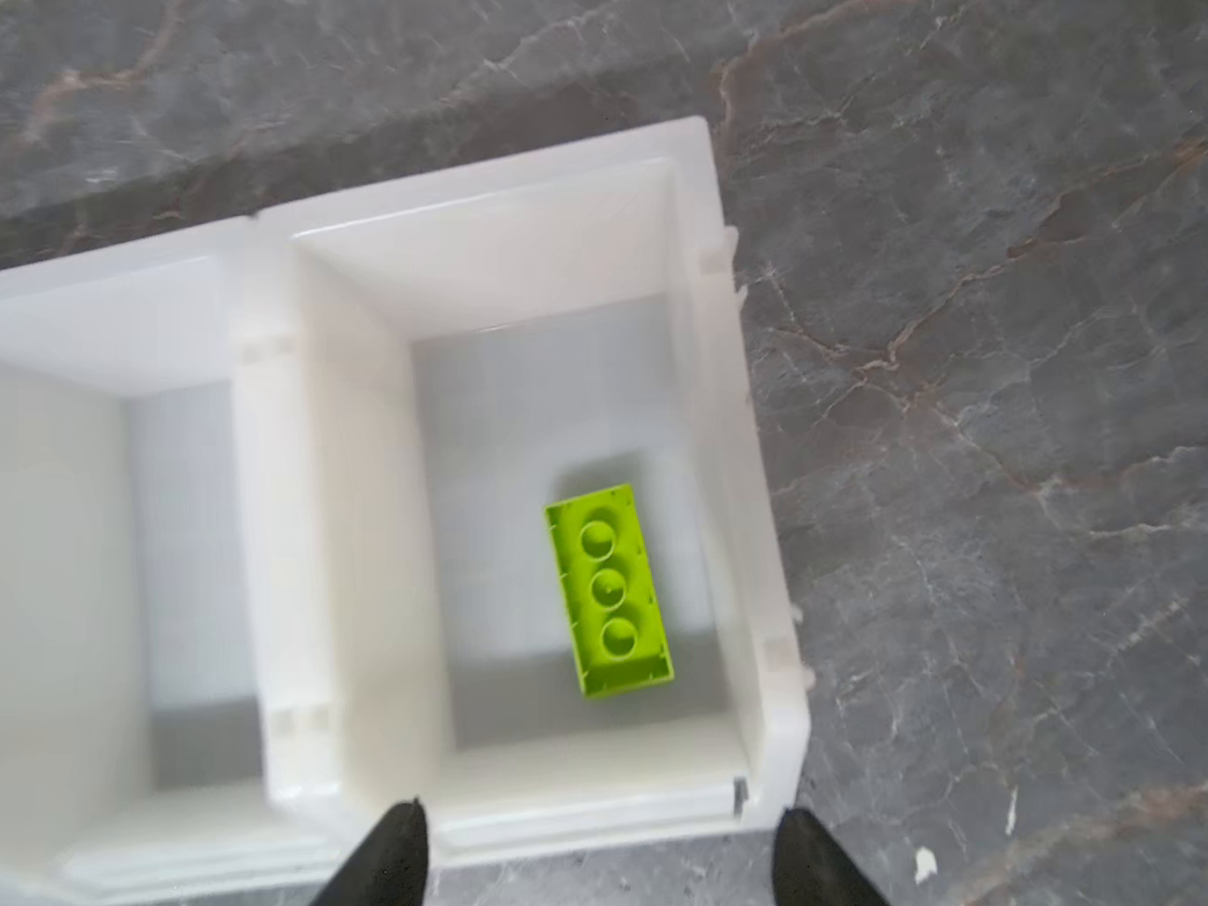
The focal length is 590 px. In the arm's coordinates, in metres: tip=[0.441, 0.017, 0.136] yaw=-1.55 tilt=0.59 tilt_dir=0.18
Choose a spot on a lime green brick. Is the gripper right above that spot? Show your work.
Lime green brick: at (623, 658)
Spot straight below the gripper: (633, 692)
Error right in the image: about -0.003 m
Error up in the image: about 0.011 m
Image right, in the arm's axes = (cos(yaw), sin(yaw)) = (cos(-1.55), sin(-1.55)) = (0.021, -1.000)
Image up, in the arm's axes = (-sin(yaw), cos(yaw)) = (1.000, 0.021)
Move = error right * image right + error up * image up = -0.003 * (0.021, -1.000) + 0.011 * (1.000, 0.021) = (0.011, 0.003) m
Goal = tip + move = (0.441, 0.017) + (0.011, 0.003) = (0.452, 0.020) m
Length of the move = sqrt(0.011^2 + 0.003^2) = 0.011 m
Lined up (within 0.02 m)? 0.011 < 0.02, so yes
